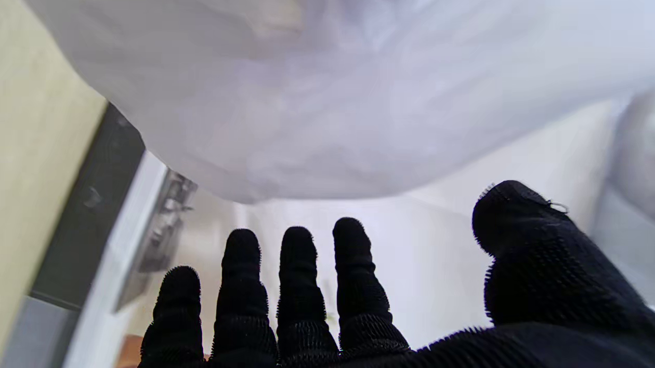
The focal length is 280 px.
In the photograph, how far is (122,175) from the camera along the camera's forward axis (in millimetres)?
336

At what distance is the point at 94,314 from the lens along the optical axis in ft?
1.002

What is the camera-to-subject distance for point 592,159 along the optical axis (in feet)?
1.378

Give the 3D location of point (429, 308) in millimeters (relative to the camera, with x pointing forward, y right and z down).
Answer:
(339, 121, 148)

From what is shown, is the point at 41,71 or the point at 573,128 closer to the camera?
the point at 41,71

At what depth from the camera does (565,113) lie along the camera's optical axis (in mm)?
418

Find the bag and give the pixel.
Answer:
(328,101)

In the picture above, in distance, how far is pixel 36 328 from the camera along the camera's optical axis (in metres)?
0.296

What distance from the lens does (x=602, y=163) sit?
0.427 metres

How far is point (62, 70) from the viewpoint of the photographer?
0.260 meters

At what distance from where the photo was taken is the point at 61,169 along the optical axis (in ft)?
0.977

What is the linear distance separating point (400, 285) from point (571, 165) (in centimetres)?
30.9

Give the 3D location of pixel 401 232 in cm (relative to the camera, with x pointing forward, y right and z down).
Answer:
(36.0, 9.2, 6.2)

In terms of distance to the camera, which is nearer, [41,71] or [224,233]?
[41,71]

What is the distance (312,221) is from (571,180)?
373 mm

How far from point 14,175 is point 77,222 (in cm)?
9.0

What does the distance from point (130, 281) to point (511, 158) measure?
51.0cm

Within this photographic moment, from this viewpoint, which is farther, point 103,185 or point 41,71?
point 103,185
